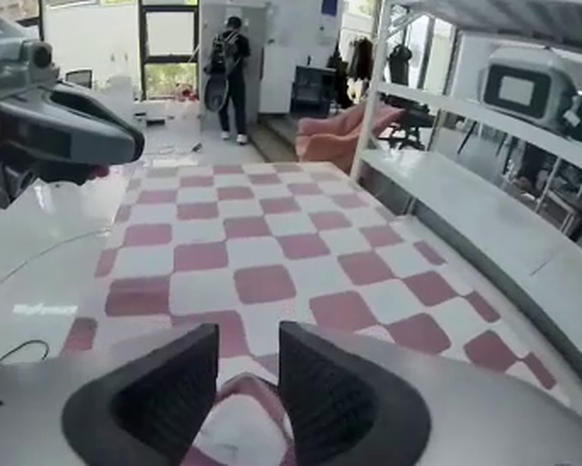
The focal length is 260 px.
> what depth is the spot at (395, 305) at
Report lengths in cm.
38 cm, roughly.
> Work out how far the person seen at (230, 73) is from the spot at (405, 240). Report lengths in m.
Close to 3.13 m.
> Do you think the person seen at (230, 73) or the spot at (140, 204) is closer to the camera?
The spot at (140, 204) is closer.
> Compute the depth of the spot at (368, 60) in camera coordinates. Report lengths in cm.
The camera is 403 cm from the spot at (368, 60).
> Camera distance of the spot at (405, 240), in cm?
Maybe 52 cm.
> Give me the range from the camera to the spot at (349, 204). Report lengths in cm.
It's 61 cm away.
